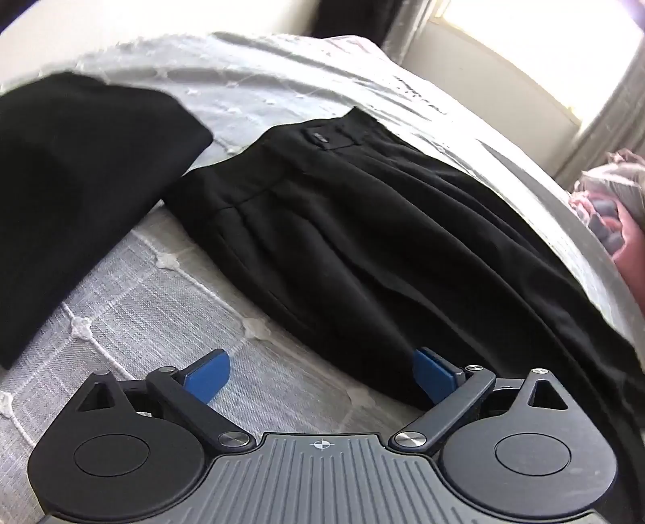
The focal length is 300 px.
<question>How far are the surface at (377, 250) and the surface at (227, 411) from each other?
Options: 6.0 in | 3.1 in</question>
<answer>6.0 in</answer>
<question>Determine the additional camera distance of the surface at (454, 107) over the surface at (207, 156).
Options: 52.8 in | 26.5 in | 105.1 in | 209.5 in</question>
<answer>26.5 in</answer>
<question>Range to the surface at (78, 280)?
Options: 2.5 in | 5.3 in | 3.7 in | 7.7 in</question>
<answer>5.3 in</answer>
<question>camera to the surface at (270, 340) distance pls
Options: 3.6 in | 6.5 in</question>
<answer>6.5 in</answer>
